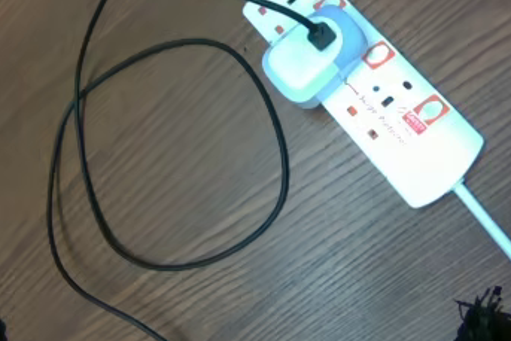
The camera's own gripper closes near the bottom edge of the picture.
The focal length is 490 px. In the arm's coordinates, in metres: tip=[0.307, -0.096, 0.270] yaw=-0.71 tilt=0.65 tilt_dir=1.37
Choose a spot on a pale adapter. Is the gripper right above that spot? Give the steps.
Pale adapter: at (304, 58)
Where the gripper would land: (359, 246)
Error right in the image ≈ -0.028 m
Error up in the image ≈ 0.130 m
Image right, in the arm's axes = (cos(yaw), sin(yaw)) = (cos(-0.71), sin(-0.71)) = (0.758, -0.652)
Image up, in the arm's axes = (-sin(yaw), cos(yaw)) = (0.652, 0.758)
Move = error right × image right + error up × image up = -0.028 × (0.758, -0.652) + 0.130 × (0.652, 0.758) = (0.064, 0.117) m
New position = tip + move = (0.307, -0.096) + (0.064, 0.117) = (0.371, 0.021) m
Distance to move = √(0.064² + 0.117²) = 0.133 m
Lined up (within 0.02 m)? 0.133 ≥ 0.02, so no
